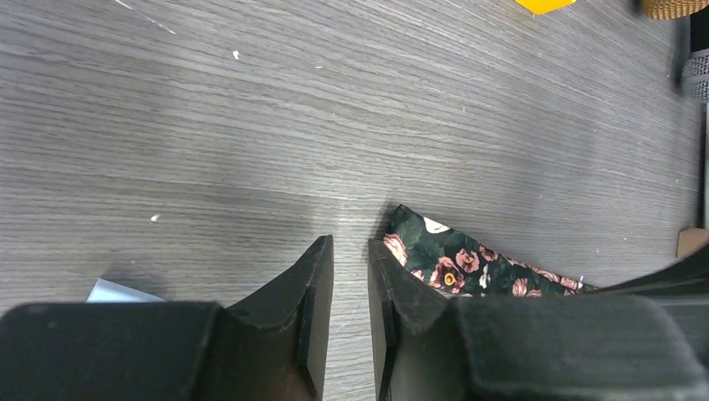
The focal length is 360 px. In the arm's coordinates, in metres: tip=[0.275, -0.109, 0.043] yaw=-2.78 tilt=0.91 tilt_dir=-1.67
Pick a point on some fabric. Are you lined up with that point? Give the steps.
Fabric: pixel (451, 262)
Where the gripper would land if lowered vertically: (317, 234)
Error right in the picture ≈ 0.073 m
Error up in the picture ≈ -0.020 m
Picture right, in the arm's axes = (cos(yaw), sin(yaw)) = (cos(-2.78), sin(-2.78)) = (-0.935, -0.354)
Picture up, in the arm's axes = (-sin(yaw), cos(yaw)) = (0.354, -0.935)
Move = error right · picture right + error up · picture up = 0.073 · (-0.935, -0.354) + (-0.020) · (0.354, -0.935) = (-0.075, -0.007) m
Target = tip + move = (0.275, -0.109) + (-0.075, -0.007) = (0.200, -0.116) m
Length of the move = √((-0.075)² + (-0.007)²) = 0.075 m
Lined up (within 0.02 m)? 0.075 ≥ 0.02, so no
